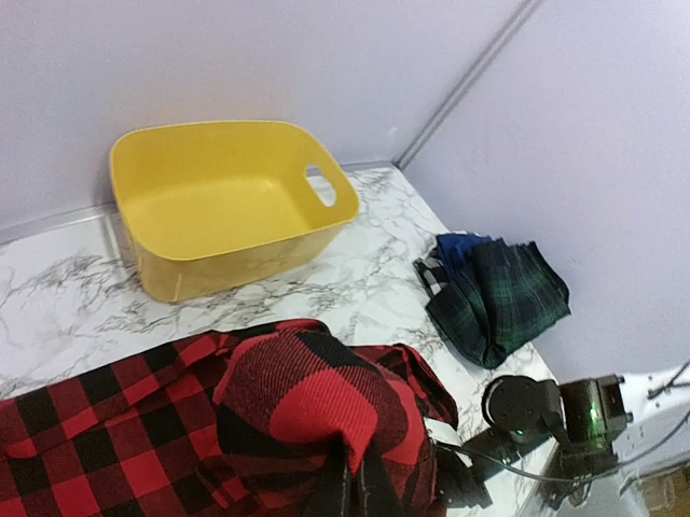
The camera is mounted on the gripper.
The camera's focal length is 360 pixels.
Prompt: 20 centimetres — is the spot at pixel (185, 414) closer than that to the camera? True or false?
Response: false

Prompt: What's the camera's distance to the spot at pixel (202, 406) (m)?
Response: approximately 0.351 metres

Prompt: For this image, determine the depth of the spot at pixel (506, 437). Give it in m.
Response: approximately 0.340 metres

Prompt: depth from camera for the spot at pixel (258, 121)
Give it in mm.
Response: approximately 494 millimetres

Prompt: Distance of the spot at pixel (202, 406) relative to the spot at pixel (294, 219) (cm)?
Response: approximately 33.0 centimetres

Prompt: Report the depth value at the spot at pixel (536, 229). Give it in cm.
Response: approximately 72.6 centimetres

